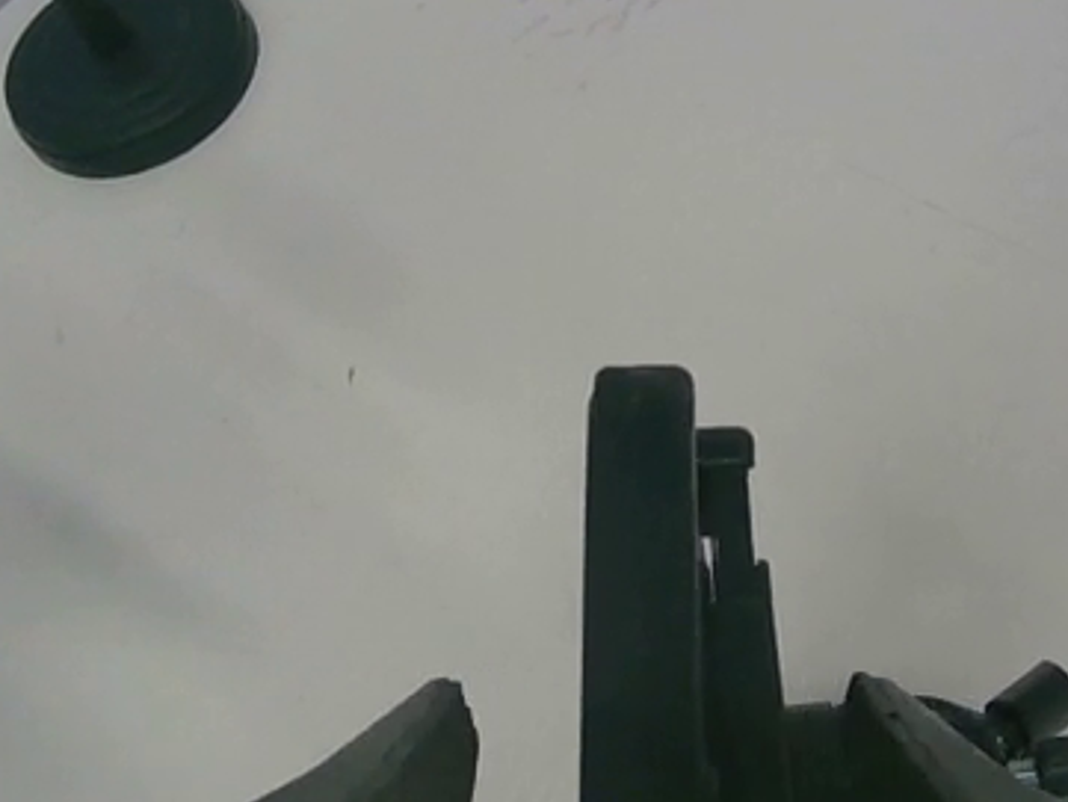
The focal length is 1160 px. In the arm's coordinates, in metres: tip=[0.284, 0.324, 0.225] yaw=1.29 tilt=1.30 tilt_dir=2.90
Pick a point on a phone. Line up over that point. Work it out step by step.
Phone: pixel (643, 702)
Spot straight below the gripper: (658, 705)
Gap right in the image ≈ 0.003 m
Gap up in the image ≈ -0.008 m
Image right, in the arm's axes = (cos(yaw), sin(yaw)) = (cos(1.29), sin(1.29)) = (0.277, 0.961)
Image up, in the arm's axes = (-sin(yaw), cos(yaw)) = (-0.961, 0.277)
Move = gap right * image right + gap up * image up = 0.003 * (0.277, 0.961) + (-0.008) * (-0.961, 0.277) = (0.009, 0.001) m
New position = tip + move = (0.284, 0.324) + (0.009, 0.001) = (0.293, 0.325) m
Length of the move = sqrt(0.009^2 + 0.001^2) = 0.009 m
Already lined up (within 0.02 m)? 0.009 < 0.02, so yes
